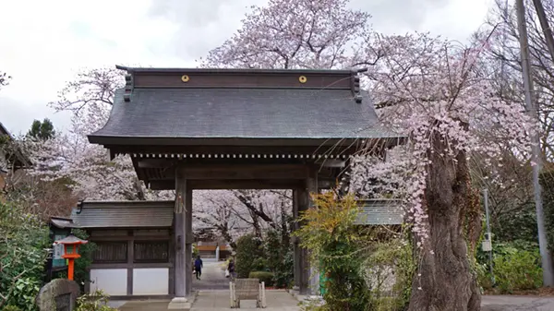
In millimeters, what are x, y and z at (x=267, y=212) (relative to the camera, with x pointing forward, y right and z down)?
(19250, -377, 2225)

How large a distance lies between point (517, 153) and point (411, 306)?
902 centimetres

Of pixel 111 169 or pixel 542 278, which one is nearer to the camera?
pixel 542 278

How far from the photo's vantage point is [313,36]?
19547 mm

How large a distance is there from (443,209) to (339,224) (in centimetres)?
204

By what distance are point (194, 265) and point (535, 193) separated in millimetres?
16612

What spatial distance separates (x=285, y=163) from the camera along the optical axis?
11516 millimetres

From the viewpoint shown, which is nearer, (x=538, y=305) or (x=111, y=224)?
(x=538, y=305)

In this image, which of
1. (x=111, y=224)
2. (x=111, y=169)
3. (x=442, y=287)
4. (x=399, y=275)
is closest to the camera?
(x=442, y=287)

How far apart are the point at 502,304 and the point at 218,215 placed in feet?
45.7

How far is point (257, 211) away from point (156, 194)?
5.25m

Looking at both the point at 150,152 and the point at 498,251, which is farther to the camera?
the point at 498,251

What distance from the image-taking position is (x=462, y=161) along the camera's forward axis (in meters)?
6.39

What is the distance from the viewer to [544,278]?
1263 centimetres

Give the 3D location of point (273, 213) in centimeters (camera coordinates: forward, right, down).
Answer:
(1923, -13, 226)

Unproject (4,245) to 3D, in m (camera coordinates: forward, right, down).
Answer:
(7.69, -4.24, 1.39)

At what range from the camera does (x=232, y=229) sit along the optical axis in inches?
894

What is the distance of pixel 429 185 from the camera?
622cm

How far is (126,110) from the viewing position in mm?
11938

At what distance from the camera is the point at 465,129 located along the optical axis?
621 centimetres

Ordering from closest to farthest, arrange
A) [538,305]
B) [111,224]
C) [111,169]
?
1. [538,305]
2. [111,224]
3. [111,169]

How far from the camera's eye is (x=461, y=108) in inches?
243

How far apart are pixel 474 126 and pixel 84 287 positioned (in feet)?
30.8
